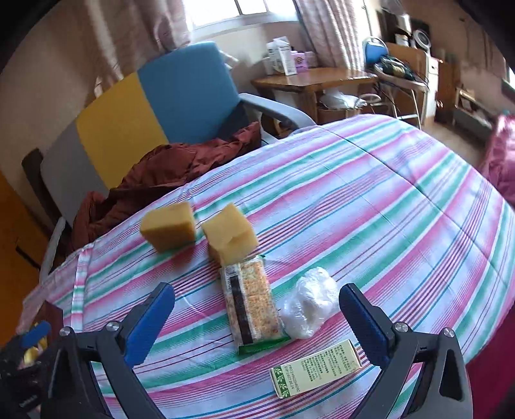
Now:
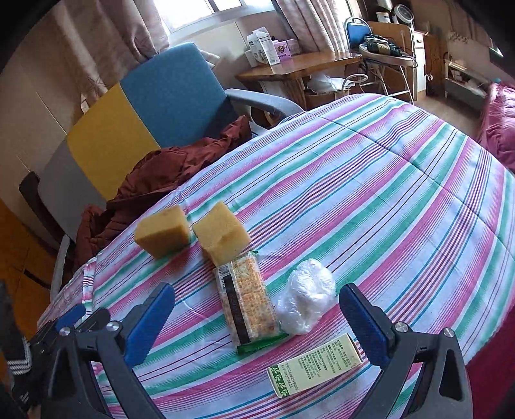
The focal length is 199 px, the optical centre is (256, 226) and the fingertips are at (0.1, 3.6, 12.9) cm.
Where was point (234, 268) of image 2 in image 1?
[241, 270]
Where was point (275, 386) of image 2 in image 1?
[276, 387]
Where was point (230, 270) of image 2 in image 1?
[237, 272]
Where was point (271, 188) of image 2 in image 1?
[282, 196]
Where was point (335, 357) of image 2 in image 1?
[337, 361]
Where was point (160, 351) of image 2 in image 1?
[155, 346]
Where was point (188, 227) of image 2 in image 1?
[195, 225]
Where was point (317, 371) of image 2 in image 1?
[319, 374]
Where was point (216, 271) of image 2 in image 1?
[222, 271]
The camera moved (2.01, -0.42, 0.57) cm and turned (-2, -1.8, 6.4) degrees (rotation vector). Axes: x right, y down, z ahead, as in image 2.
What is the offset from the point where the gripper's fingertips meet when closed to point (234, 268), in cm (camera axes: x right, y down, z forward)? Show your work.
Same point in image 1: (241, 270)
Lens distortion: small
Corrected for the turn = (241, 270) rotated by (2, 1.8, -6.4) degrees = (252, 264)
Disparity in x = 252 - 234 = 18 px
Pixels from centre = 252 - 256 = -4 px
Depth = (focal length * move right - pixels from centre * move ahead) / disparity = (199 * 2.01 - (-4) * 0.57) / 18 = (399.99 - (-2.28)) / 18 = 402.27 / 18 = 22.3 cm
Right of the camera ~ -2.5 cm
Down from the camera ~ 4.9 cm
Offset = (right, down, depth) - fingertips = (-2.5, 4.9, 22.3) - (0.1, 3.6, 12.9) = (-2.6, 1.3, 9.4) cm
Between the fingers? no
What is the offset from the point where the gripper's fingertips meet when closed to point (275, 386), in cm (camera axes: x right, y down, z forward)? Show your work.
Same point in image 1: (276, 387)
Lens distortion: too large to triangulate
Depth by eye ~ 12.1 cm
Right of the camera ~ 1.5 cm
Down from the camera ~ 13.0 cm
Offset = (right, down, depth) - fingertips = (1.5, 13.0, 12.1) - (0.1, 3.6, 12.9) = (1.4, 9.4, -0.8) cm
Between the fingers? no
